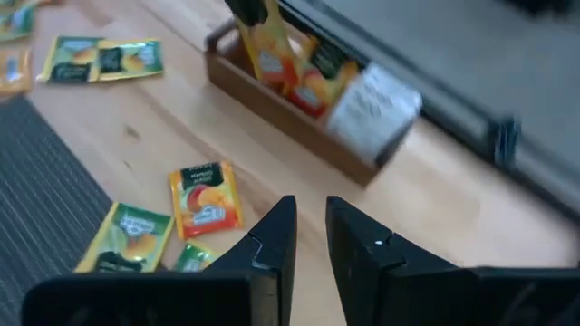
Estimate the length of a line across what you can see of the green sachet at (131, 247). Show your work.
Actual size ≈ 6.5 cm
Edges: (96, 234), (159, 257)
Size in the image = sqrt((159 - 96)^2 + (257 - 234)^2) = 67 px
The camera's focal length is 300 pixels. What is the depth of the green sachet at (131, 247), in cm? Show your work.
Depth = focal length * actual size / size in the image = 300 * 6.5 / 67 = 29.1 cm
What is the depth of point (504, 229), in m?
0.342
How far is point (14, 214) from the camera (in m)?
0.281
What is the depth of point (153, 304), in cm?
3.3
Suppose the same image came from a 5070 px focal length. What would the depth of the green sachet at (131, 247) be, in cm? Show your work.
Depth = focal length * actual size / size in the image = 5070 * 6.5 / 67 = 491.9 cm
